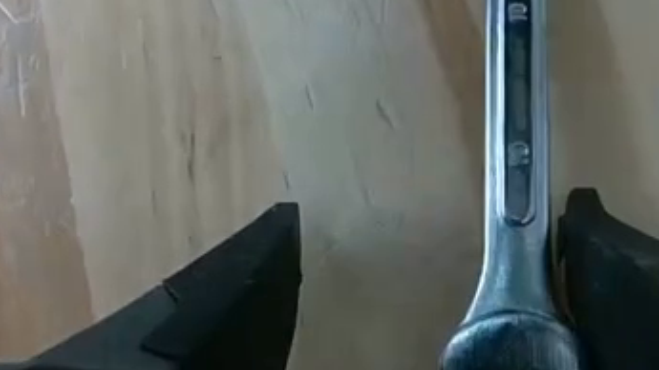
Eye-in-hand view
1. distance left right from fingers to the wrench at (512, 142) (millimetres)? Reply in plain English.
In the left-right direction, the wrench at (512, 142) is displaced from the claw by 11 millimetres right.
